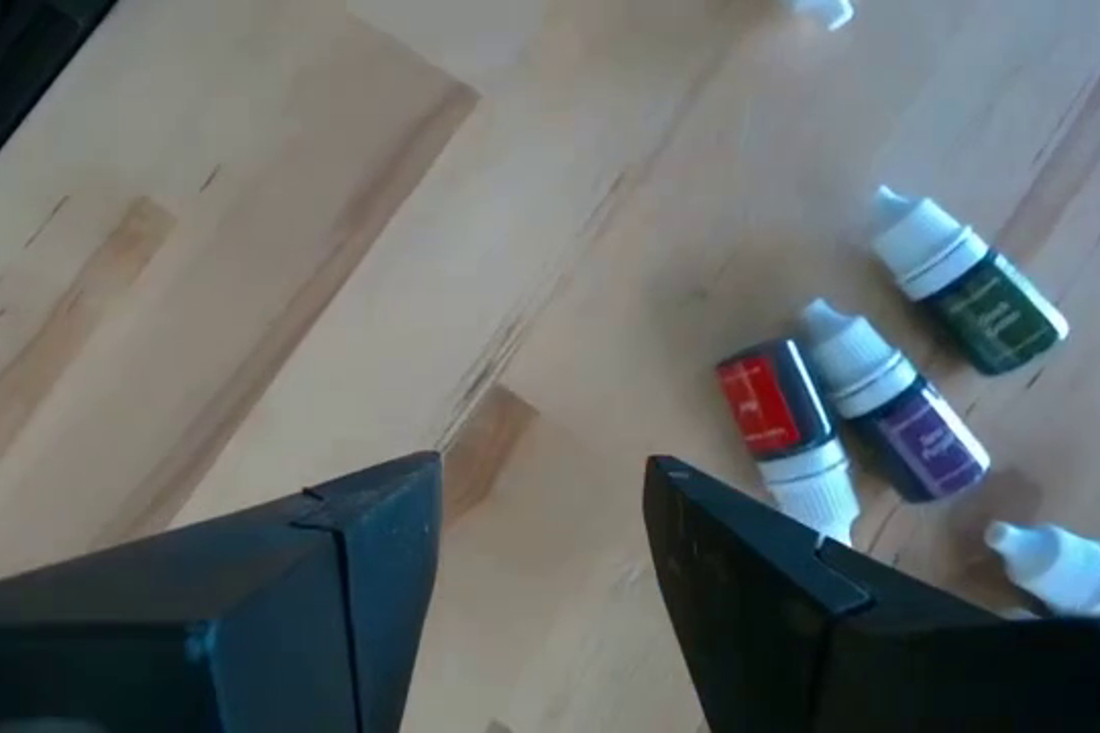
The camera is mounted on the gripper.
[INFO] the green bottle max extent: 4.7 centimetres
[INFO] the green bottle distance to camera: 14.1 centimetres
